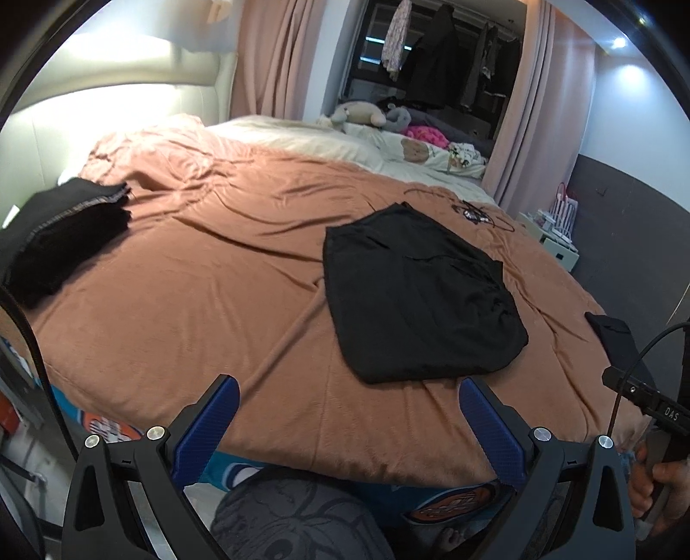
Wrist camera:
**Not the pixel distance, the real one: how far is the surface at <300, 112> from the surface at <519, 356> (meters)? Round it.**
1.76 metres

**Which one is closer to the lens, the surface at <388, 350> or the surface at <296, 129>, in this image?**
the surface at <388, 350>

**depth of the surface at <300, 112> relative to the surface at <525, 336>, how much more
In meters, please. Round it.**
1.07 metres

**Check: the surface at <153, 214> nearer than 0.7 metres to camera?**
yes

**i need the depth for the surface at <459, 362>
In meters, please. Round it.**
0.26 metres

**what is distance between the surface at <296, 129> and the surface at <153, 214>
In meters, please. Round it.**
1.04 metres

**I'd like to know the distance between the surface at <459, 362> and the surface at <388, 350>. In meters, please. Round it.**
0.08 metres

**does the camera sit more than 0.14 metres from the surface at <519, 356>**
yes

